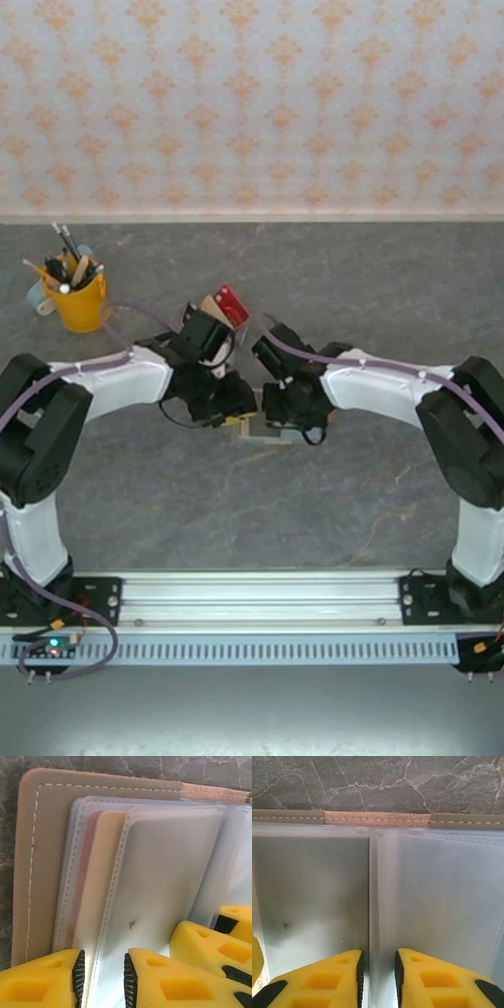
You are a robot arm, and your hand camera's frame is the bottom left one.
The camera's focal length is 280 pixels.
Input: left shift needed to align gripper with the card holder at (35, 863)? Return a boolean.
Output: true
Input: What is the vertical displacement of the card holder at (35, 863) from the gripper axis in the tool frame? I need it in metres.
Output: up 0.038
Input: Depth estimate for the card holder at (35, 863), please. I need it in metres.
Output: 0.075
